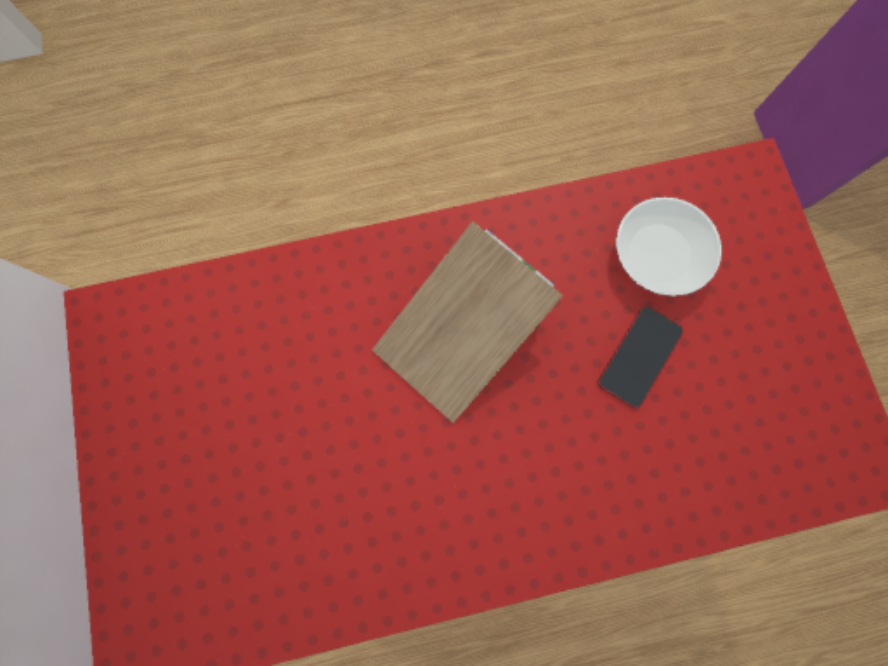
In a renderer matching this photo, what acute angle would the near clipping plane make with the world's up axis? 78°
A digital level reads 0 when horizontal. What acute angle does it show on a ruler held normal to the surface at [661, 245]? 90°
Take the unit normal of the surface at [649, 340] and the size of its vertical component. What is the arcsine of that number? 90°
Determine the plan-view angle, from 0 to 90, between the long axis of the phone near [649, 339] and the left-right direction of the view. 56°
